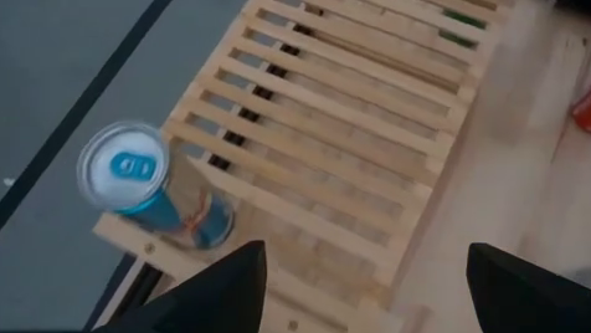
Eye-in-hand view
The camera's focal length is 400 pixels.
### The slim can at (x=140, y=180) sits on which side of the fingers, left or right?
With the gripper as reference, the slim can at (x=140, y=180) sits to the left.

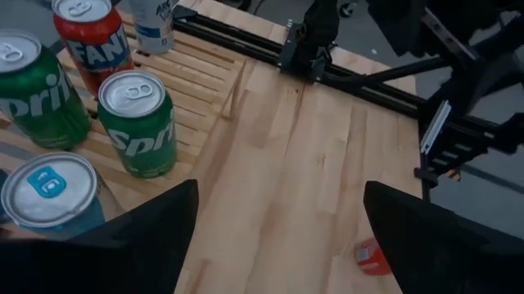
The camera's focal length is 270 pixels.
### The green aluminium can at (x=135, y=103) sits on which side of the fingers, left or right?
With the gripper as reference, the green aluminium can at (x=135, y=103) sits to the left.

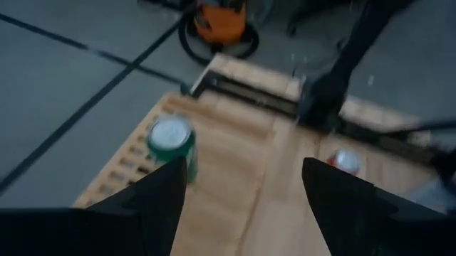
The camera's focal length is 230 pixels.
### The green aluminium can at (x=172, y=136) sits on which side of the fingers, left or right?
With the gripper as reference, the green aluminium can at (x=172, y=136) sits to the left.

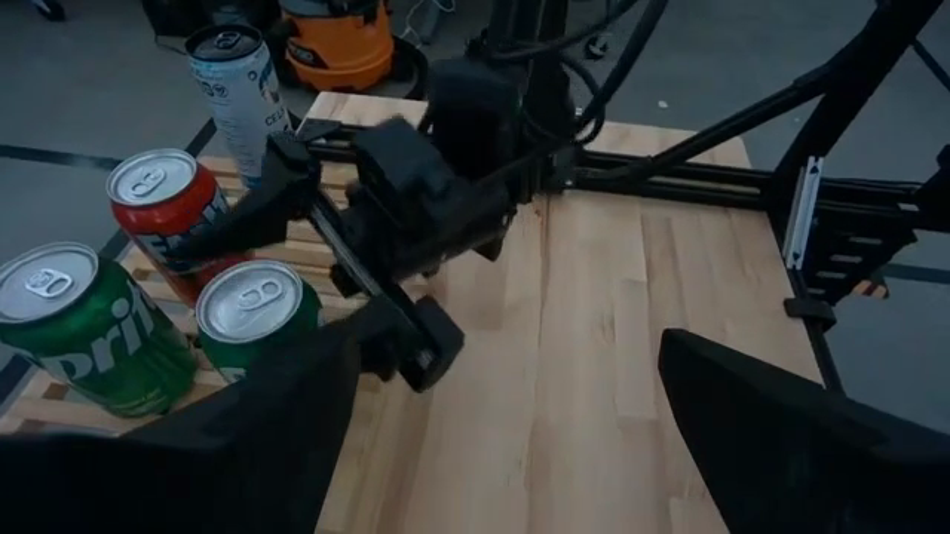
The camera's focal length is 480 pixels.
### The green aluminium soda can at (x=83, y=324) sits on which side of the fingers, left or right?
With the gripper as reference, the green aluminium soda can at (x=83, y=324) sits to the left.

